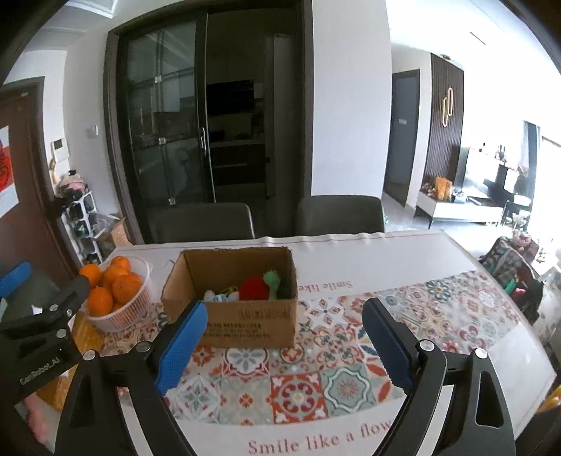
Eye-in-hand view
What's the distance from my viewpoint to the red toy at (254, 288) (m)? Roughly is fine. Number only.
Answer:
0.41
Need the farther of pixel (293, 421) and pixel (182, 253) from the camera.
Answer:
pixel (182, 253)
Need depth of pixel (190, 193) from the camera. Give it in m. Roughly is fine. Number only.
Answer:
1.57
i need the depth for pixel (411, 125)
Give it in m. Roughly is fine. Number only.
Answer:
2.38
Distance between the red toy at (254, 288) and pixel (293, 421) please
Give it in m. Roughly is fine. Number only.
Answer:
0.26
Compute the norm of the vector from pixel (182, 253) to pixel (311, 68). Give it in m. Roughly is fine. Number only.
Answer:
1.37
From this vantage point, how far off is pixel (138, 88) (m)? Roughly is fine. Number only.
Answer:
1.04
